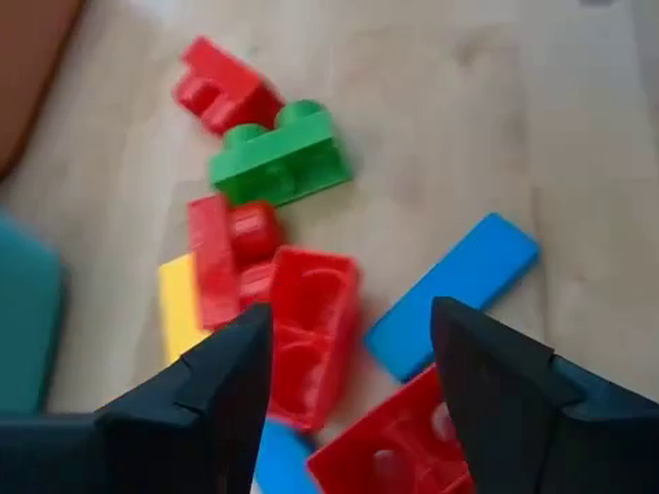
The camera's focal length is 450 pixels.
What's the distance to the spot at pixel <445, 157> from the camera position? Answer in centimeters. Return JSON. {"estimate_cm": 21.3}
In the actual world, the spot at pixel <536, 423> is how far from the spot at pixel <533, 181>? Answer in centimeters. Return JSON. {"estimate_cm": 15.3}
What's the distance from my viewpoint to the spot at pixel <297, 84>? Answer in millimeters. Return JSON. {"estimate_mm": 258}
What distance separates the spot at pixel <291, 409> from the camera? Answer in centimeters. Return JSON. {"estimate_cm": 15.4}
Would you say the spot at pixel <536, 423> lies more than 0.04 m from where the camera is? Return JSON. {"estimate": true}
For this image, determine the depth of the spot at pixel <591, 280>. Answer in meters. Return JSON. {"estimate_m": 0.174}
